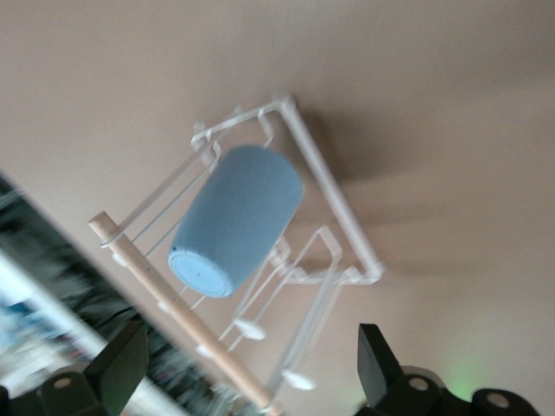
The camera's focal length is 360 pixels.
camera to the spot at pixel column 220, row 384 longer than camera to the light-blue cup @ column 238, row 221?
yes
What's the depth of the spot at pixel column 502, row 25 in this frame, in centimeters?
21.7
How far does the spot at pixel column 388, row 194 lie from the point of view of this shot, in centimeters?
33.5
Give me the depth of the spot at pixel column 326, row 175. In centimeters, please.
35.3
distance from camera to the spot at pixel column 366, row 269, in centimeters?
41.2
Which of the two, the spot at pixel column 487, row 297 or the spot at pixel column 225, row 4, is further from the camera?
spot at pixel column 487, row 297
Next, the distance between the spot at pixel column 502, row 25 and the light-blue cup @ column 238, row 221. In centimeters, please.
20.3
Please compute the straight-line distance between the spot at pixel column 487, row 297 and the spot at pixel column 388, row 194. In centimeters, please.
15.1
